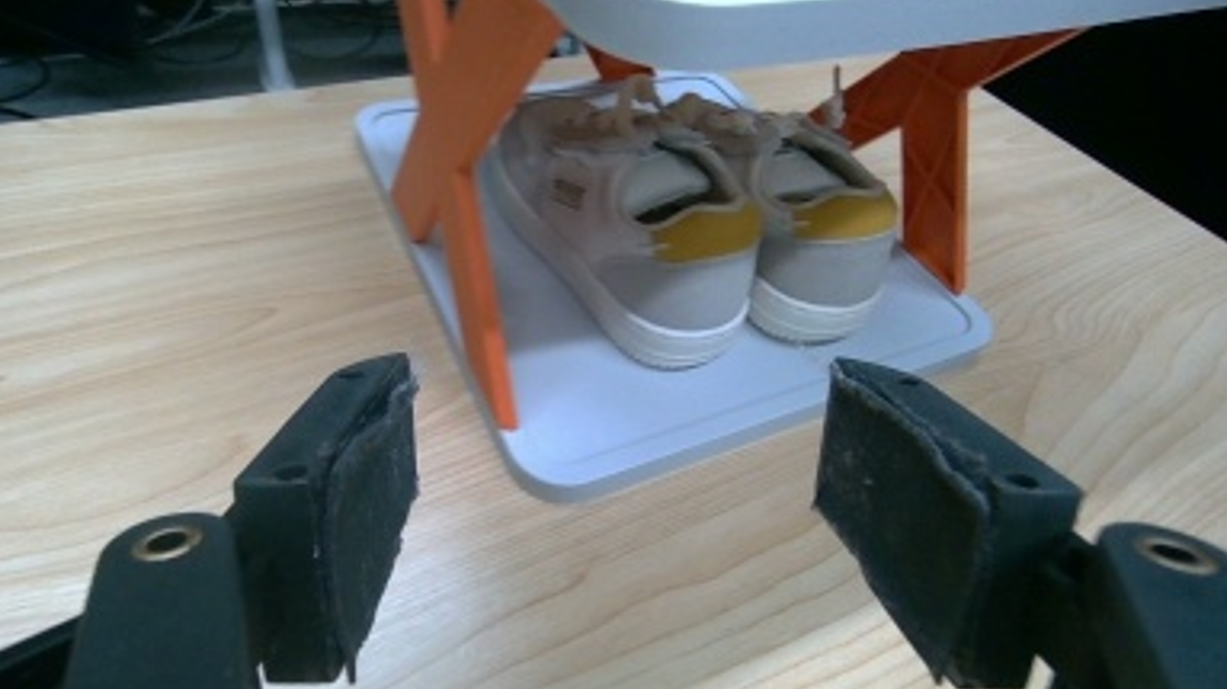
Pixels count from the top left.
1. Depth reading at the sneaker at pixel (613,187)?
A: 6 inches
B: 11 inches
B: 11 inches
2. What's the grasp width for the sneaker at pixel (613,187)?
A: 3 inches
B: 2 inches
A: 3 inches
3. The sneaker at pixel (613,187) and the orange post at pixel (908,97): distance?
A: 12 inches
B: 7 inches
B: 7 inches
